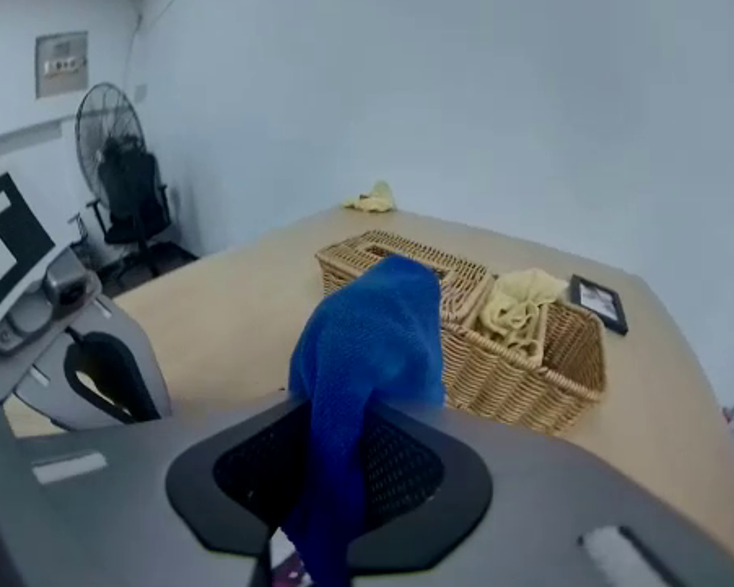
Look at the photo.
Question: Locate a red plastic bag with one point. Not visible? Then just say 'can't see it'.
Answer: can't see it

Question: Straight-line distance, the blue cloth at (367, 343) to point (500, 321)? Not visible? Then just say 'can't see it'.
Answer: 18.8cm

Question: How far away does point (244, 113) sit from the point where this was shot?
Answer: 88.9cm

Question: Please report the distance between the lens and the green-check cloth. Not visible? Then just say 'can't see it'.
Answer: can't see it

Question: At what distance from the camera does point (244, 129) appear?
Answer: 93.7cm

